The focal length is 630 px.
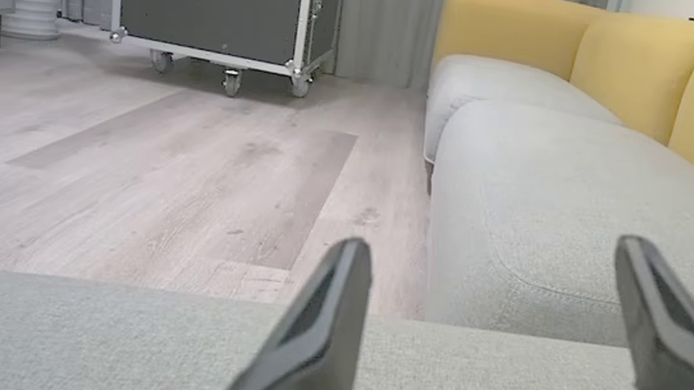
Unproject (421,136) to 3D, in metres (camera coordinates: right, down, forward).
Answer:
(0.304, -0.241, 2.550)

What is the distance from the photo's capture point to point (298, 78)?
8.744 feet

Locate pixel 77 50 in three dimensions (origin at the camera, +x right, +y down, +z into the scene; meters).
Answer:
(-1.131, -0.621, 2.986)

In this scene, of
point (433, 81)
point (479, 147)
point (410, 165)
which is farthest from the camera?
point (433, 81)

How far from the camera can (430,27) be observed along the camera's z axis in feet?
11.626

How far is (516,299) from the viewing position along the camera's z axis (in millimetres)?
607

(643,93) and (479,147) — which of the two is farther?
(643,93)

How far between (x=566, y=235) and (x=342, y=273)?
632mm

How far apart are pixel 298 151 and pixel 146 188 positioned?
0.596 meters

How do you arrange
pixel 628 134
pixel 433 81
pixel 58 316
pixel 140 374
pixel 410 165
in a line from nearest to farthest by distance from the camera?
pixel 140 374 → pixel 58 316 → pixel 628 134 → pixel 410 165 → pixel 433 81

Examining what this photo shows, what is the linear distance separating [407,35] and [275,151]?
70.37 inches

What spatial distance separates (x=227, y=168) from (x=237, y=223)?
1.207 feet

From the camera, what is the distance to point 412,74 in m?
3.620

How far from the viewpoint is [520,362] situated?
38.8cm

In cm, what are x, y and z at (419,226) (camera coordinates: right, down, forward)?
(18.4, 8.1, 160.3)

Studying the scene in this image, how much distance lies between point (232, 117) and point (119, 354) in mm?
2064

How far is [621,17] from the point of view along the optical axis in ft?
7.427

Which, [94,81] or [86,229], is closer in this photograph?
[86,229]

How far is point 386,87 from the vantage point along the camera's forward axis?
354.9 centimetres

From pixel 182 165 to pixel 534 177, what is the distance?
3.708ft

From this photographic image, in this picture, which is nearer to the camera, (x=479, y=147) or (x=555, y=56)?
(x=479, y=147)

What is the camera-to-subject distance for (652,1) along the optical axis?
2684 millimetres

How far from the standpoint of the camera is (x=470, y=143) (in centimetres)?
115.9
